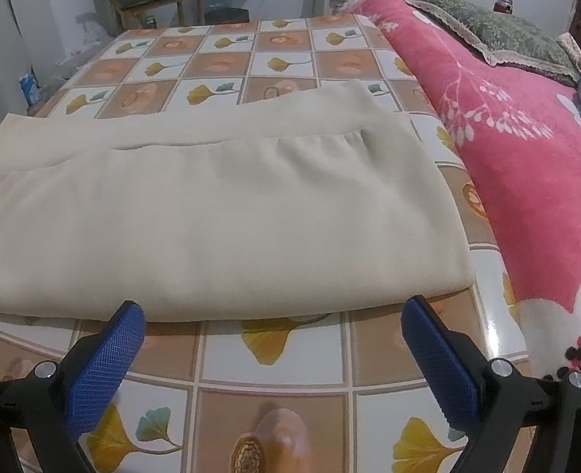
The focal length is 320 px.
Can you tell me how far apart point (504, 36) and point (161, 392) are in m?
0.796

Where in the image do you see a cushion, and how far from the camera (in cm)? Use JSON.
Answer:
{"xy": [497, 28], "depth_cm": 45.7}

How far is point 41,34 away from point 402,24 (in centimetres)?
184.5

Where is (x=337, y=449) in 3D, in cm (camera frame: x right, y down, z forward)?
(3.1, 13.2, 16.3)

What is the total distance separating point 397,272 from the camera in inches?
8.09

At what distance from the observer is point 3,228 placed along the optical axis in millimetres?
214

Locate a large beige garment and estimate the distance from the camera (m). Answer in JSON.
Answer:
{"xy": [192, 214], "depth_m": 0.213}

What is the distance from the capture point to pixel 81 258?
0.186m

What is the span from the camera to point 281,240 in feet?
0.688

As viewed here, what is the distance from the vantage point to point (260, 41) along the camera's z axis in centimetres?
49.3

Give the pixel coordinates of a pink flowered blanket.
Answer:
[559, 194]

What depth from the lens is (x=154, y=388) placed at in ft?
0.588

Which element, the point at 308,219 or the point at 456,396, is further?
the point at 308,219

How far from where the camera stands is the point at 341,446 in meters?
0.165

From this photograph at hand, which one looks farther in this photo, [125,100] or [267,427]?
[125,100]

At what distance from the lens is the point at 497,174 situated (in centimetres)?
27.9

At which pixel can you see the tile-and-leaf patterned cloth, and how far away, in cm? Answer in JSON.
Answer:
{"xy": [274, 411], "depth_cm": 17.8}

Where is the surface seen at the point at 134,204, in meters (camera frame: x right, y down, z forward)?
(-0.112, -0.022, 0.209)

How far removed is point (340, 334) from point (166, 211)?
0.481 feet

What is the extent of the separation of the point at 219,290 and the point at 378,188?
14.8 centimetres

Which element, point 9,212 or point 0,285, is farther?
point 9,212
